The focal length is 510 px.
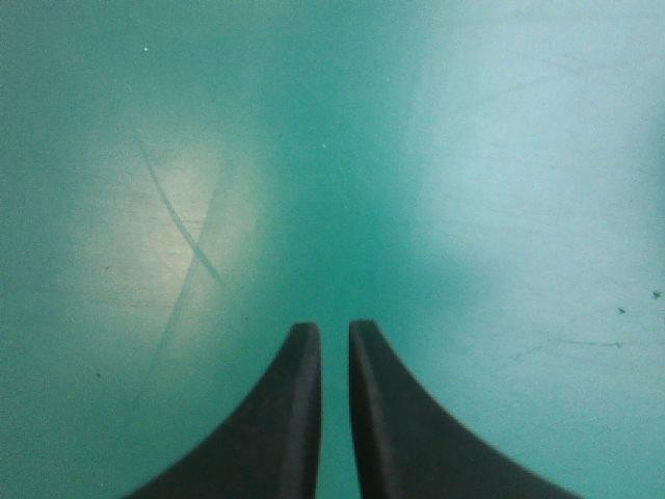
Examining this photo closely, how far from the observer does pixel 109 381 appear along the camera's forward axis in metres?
0.217

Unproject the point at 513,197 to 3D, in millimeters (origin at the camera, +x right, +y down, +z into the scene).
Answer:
(68, -10, 190)

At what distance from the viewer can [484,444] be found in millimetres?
70

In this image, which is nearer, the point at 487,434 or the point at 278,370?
the point at 278,370

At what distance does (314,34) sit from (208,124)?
0.053 metres

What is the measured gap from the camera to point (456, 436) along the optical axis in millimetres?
72

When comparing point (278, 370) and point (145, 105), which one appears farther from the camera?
point (145, 105)

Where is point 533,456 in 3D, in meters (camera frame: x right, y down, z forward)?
(0.077, 0.088, 0.196)

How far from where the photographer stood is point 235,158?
0.202 m

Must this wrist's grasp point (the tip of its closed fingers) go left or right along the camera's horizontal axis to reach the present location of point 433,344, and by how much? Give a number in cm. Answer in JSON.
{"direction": "right", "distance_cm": 3.9}

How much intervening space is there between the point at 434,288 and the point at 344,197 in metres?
0.049

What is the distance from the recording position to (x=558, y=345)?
19.2 cm

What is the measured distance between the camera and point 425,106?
191 mm

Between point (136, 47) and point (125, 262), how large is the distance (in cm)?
8.6

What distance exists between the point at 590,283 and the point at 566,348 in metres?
0.026

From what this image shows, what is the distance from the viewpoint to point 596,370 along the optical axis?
191mm

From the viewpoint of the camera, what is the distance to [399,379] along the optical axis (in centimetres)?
8.9

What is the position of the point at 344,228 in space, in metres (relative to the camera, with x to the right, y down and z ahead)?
(0.006, 0.002, 0.198)

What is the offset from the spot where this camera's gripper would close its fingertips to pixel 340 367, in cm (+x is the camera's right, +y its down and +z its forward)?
(0.3, 2.6, 8.4)

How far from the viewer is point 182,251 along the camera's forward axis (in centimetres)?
20.8

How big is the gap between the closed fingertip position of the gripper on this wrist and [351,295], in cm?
8.1

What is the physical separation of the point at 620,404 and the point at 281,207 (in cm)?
14.6

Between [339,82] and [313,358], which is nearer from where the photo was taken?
[313,358]

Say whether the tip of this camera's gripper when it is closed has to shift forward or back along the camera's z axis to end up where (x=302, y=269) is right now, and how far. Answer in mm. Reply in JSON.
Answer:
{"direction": "forward", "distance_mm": 82}

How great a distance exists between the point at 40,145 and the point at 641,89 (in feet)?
0.753
